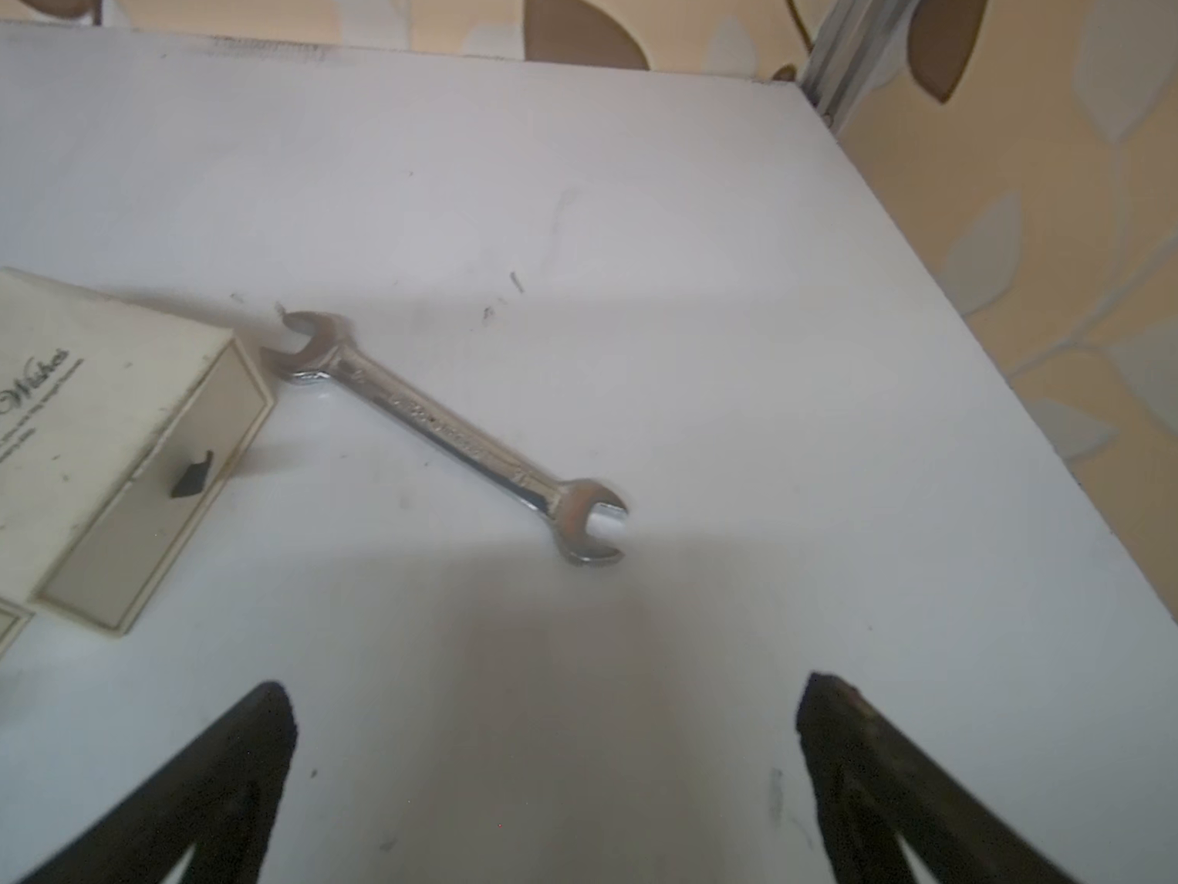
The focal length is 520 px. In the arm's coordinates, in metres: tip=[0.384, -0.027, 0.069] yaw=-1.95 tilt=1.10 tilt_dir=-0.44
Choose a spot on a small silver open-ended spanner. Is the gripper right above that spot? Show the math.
Small silver open-ended spanner: at (450, 437)
Going straight down, the gripper lands at: (509, 753)
Gap right in the picture ≈ -0.025 m
Gap up in the picture ≈ 0.089 m
Picture right, in the arm's axes = (cos(yaw), sin(yaw)) = (cos(-1.95), sin(-1.95)) = (-0.370, -0.929)
Picture up, in the arm's axes = (-sin(yaw), cos(yaw)) = (0.929, -0.370)
Move = gap right × picture right + gap up × picture up = -0.025 × (-0.370, -0.929) + 0.089 × (0.929, -0.370) = (0.092, -0.010) m
Goal = tip + move = (0.384, -0.027) + (0.092, -0.010) = (0.476, -0.037) m
Distance to move = √(0.092² + (-0.010)²) = 0.093 m
Lined up (within 0.02 m)? 0.093 ≥ 0.02, so no
